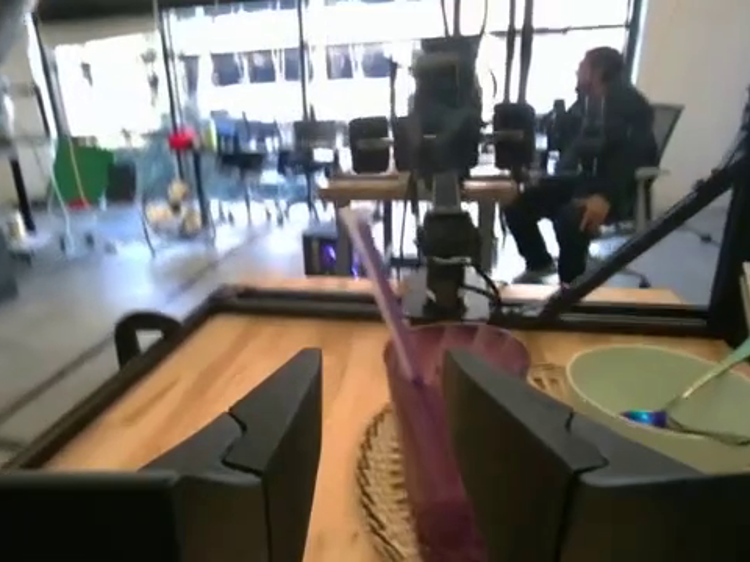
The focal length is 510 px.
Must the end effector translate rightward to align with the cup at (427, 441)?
Yes.
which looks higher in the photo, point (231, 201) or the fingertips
Point (231, 201).
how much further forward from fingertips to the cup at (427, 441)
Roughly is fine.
16 cm.
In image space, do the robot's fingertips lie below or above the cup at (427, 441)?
Above.
